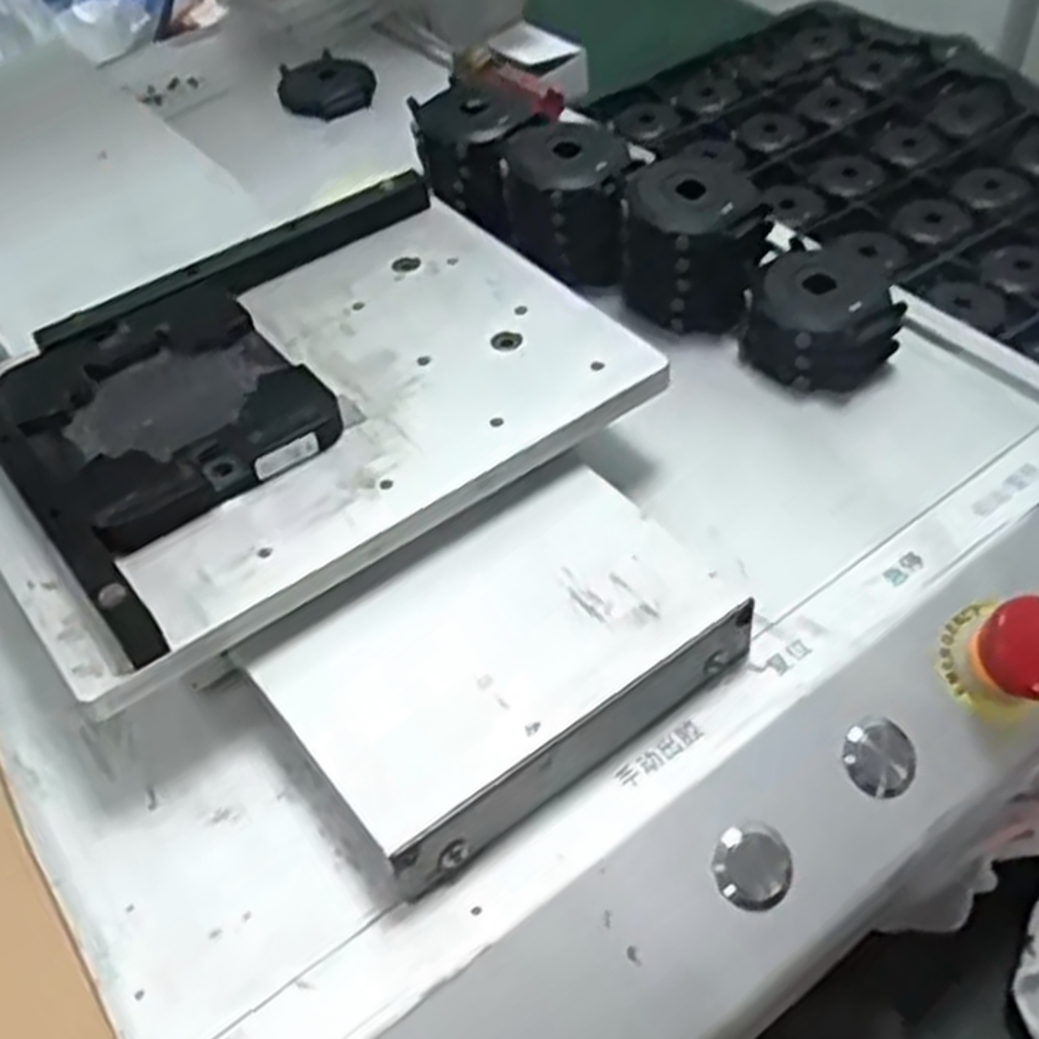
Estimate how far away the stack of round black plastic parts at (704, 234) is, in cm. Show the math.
Edges: (694, 155), (694, 332)
True size ≈ 6.7 cm
Size in pixels = 332 − 155 = 177 px
Focal length ≈ 1120 px
Distance = focal length × true size / size in pixels = 1120 × 6.7 / 177 = 42.4 cm
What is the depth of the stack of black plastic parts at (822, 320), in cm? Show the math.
Edges: (744, 324), (902, 323)
True size ≈ 5.7 cm
Size in pixels = √((902 − 744)² + (324 − 323)²) = 158 px
Distance = focal length × true size / size in pixels = 1120 × 5.7 / 158 = 40.4 cm
